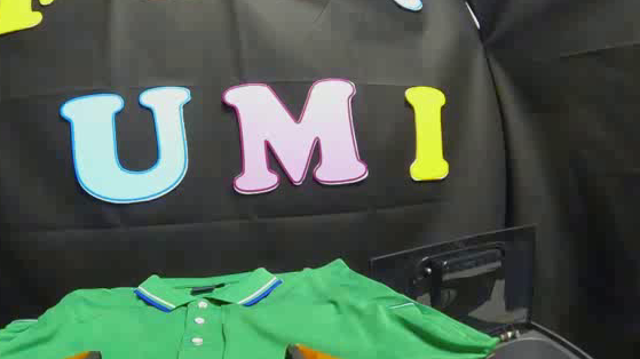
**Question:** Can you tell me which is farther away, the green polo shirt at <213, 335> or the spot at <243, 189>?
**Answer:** spot at <243, 189>

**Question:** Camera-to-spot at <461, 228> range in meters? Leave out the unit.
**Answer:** 1.096

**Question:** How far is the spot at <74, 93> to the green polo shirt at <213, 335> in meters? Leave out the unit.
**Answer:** 0.812

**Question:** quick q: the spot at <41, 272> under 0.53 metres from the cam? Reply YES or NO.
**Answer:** NO

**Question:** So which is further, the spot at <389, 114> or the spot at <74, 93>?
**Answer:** spot at <389, 114>

